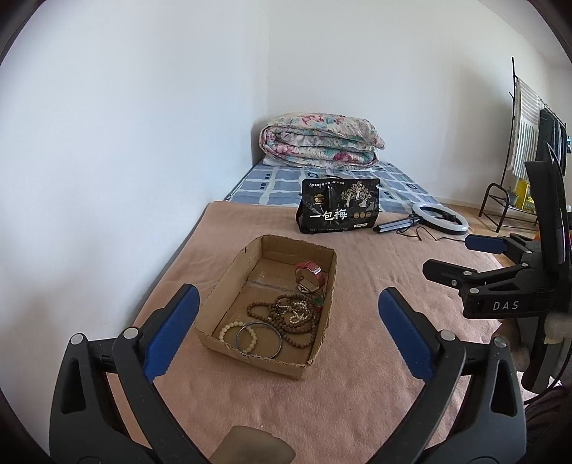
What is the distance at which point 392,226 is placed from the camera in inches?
24.23

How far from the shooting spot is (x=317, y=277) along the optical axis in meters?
0.375

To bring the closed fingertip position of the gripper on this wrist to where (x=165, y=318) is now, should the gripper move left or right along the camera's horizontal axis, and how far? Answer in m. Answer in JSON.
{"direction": "left", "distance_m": 0.053}

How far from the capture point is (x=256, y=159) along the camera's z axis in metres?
1.348

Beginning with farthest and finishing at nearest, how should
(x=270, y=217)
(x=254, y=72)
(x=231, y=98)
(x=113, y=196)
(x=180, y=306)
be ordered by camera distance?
(x=254, y=72) > (x=231, y=98) > (x=270, y=217) > (x=113, y=196) > (x=180, y=306)

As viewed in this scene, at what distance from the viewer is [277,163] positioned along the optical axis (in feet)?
4.162

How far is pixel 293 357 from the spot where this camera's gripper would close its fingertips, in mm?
223

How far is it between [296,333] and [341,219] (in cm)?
36.8

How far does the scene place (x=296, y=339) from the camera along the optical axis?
0.312 meters

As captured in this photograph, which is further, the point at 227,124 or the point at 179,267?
the point at 227,124

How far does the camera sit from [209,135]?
650 millimetres

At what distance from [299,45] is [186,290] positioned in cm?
184.9

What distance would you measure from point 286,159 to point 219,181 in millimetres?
569

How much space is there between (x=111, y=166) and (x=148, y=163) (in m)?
0.108

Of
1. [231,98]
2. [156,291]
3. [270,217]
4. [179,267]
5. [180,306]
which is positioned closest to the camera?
[180,306]

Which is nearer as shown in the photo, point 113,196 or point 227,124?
point 113,196

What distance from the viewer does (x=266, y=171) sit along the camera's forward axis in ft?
3.905

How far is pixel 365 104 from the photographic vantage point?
147.9 cm

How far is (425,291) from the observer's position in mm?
401

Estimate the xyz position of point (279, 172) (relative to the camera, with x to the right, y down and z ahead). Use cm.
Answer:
(-4.1, -27.9, 115.9)

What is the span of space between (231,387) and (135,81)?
53.2 centimetres

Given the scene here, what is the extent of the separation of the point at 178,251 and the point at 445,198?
7.456 ft

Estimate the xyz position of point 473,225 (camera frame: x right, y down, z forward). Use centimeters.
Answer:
(162.1, 0.6, 139.9)

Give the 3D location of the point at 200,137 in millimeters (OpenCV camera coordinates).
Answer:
(-258, -262, 588)

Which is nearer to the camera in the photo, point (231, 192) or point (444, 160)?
point (231, 192)

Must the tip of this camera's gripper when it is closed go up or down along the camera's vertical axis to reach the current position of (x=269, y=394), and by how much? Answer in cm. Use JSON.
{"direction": "down", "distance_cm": 19.6}

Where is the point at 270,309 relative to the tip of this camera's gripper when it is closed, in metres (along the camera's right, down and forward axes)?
(-0.028, 0.111, 0.232)
